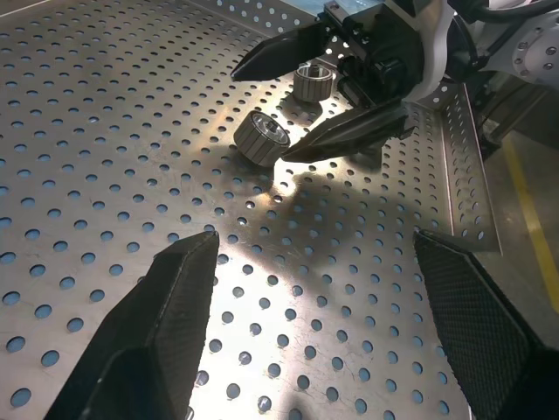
How far away does the surface at (239, 216) sit from the point where this was shot?
Answer:
The camera sees the surface at (239, 216) at a depth of 219 mm.
Given the surface at (434, 304) and the surface at (391, 318), return the one farther from the camera.
Answer:
As for the surface at (434, 304) and the surface at (391, 318), the farther away is the surface at (391, 318).
Guess how far the surface at (61, 192) is from the lens.
Answer:
The distance from the camera to the surface at (61, 192) comes out to 194 mm.
How much greater is the camera distance to the surface at (162, 69) than to the surface at (332, 241)?
Answer:
The distance from the camera to the surface at (162, 69) minus the distance to the surface at (332, 241) comes out to 71 mm.
